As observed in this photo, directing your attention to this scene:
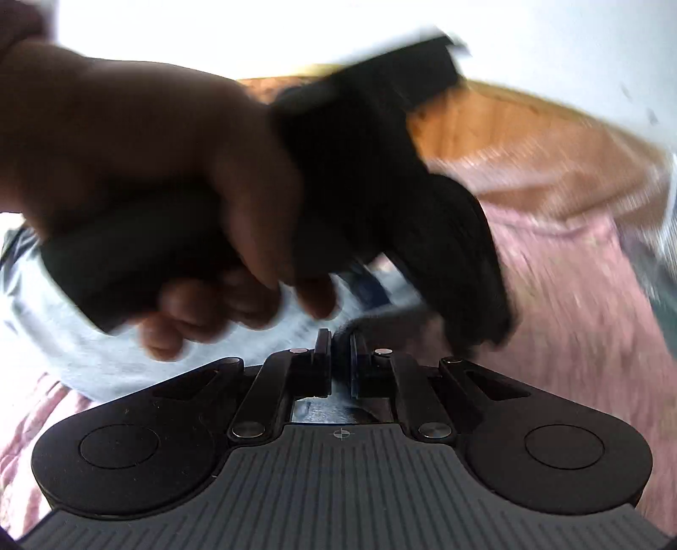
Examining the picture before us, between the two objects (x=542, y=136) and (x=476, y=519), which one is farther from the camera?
(x=542, y=136)

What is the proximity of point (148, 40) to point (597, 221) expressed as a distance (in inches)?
39.97

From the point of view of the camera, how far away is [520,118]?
401 millimetres

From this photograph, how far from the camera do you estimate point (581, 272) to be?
36.9 centimetres

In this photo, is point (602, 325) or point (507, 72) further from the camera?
point (507, 72)

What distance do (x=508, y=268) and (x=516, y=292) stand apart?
48 millimetres

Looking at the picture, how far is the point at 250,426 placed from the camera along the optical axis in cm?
5.8

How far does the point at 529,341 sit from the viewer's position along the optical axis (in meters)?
0.276

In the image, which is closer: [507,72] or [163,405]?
[163,405]

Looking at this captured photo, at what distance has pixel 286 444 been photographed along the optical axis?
0.054 metres

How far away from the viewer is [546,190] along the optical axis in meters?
0.418

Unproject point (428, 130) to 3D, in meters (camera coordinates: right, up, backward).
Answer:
(0.137, 0.219, -0.465)

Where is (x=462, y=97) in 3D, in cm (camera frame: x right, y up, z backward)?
(18.4, 26.3, -41.5)

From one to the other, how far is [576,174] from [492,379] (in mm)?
486

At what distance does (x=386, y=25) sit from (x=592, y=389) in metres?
0.557

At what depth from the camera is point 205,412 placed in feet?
0.201

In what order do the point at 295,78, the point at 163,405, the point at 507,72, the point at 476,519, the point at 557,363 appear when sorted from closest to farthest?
the point at 476,519 < the point at 163,405 < the point at 557,363 < the point at 507,72 < the point at 295,78

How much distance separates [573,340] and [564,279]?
120mm

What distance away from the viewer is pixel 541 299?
12.79 inches

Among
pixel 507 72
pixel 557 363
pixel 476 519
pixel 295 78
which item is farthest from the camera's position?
pixel 295 78

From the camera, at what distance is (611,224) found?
1.354ft

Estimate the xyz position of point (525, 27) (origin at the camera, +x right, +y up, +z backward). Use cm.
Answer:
(27.9, 36.6, -31.7)

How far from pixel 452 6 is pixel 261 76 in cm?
35.4
